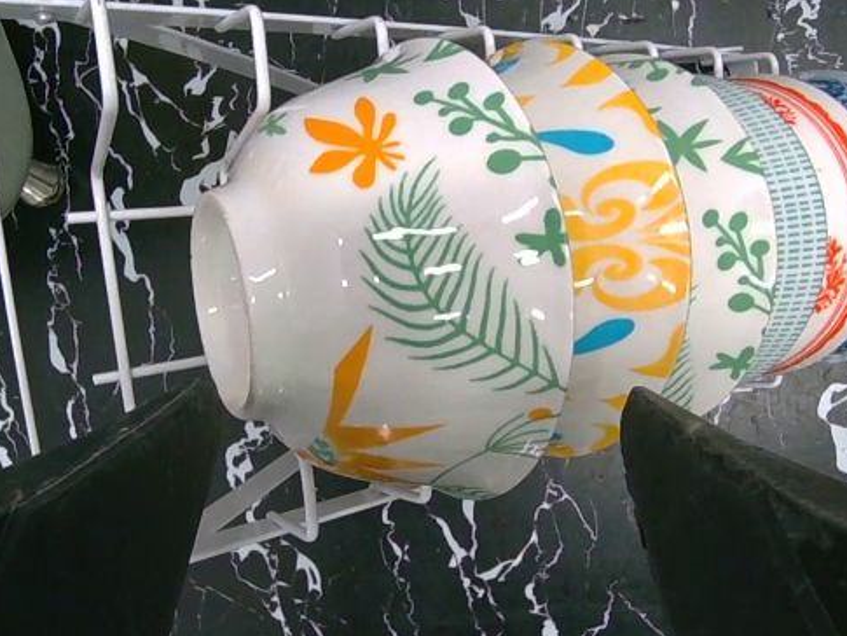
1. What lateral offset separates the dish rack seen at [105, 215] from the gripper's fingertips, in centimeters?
It comes to 9.0 cm left.
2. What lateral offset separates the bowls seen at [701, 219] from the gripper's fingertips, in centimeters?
It comes to 7.0 cm right.
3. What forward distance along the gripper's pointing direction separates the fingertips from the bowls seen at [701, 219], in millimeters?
Still 45 mm.
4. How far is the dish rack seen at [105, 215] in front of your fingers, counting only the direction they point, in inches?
Around 2.5 in forward.
